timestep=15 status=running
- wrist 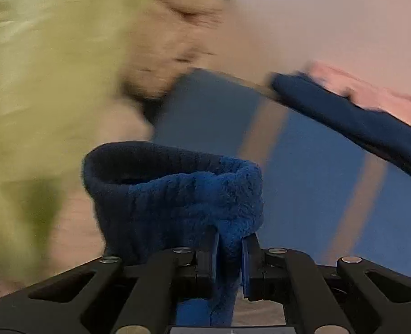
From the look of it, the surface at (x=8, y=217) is 237 millimetres from the camera.
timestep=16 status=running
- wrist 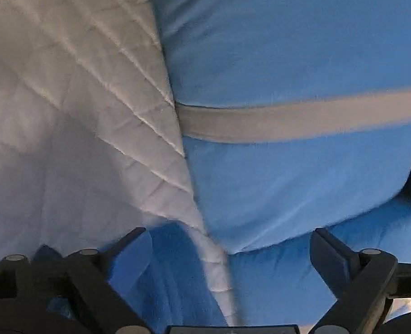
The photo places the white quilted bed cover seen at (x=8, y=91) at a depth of 166 millimetres.
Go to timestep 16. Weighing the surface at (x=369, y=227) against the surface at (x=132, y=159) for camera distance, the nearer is the surface at (x=132, y=159).
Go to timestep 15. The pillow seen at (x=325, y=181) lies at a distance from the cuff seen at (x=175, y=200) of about 444 millimetres.
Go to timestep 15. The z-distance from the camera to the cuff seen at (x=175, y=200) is 130 millimetres.
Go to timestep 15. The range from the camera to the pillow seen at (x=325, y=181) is 524 millimetres.
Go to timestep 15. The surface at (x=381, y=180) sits 526 millimetres from the camera.
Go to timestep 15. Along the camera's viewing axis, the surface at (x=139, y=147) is 151 millimetres out.
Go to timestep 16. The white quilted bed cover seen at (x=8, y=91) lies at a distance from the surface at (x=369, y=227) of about 463 millimetres.
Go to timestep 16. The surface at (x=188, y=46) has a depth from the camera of 324 millimetres.
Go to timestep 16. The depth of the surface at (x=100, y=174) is 244 millimetres.
